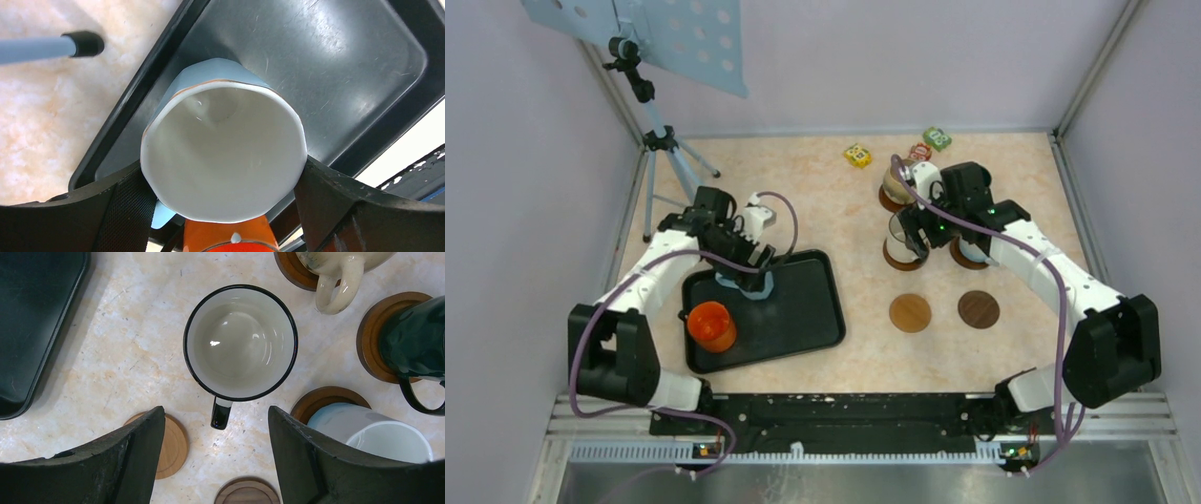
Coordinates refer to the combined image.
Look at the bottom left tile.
Input: From this photo, how wide is the white dark-rimmed cup located at [240, 341], in cm?
Output: Around 9.0cm across.
Input: Nearer to camera: the beige cup located at [335, 273], or the coaster located at [320, 401]?
Output: The beige cup is nearer the lens.
